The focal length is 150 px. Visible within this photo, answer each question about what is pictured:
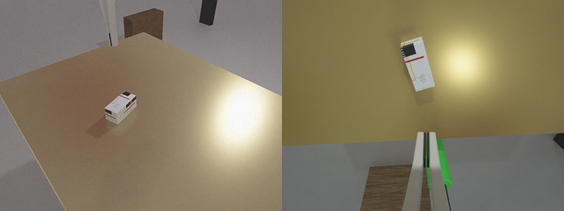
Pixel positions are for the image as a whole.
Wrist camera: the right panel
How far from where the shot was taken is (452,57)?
0.283m

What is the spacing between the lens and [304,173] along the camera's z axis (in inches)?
63.46

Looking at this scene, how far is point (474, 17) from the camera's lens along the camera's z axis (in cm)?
24.6

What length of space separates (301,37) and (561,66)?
0.500 m

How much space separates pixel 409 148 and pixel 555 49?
4.551ft

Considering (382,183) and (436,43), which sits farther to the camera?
(382,183)

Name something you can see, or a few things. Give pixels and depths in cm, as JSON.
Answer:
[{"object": "box", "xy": [417, 63], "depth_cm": 24.6}]

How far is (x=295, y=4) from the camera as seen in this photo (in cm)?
21.9

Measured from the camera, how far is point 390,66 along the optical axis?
285 millimetres

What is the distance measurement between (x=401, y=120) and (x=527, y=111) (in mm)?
325

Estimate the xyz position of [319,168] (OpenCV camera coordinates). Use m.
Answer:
(-1.086, 0.669, 1.583)

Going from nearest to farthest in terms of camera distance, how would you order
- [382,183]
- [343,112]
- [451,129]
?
[343,112], [451,129], [382,183]

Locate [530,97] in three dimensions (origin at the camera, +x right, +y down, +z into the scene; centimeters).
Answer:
(25.9, -1.9, 35.5)

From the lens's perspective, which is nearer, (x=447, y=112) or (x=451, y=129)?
(x=447, y=112)

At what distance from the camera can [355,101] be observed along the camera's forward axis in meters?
0.324

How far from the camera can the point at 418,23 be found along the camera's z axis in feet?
0.802

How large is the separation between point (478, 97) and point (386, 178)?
150.7 centimetres

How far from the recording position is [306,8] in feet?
0.733
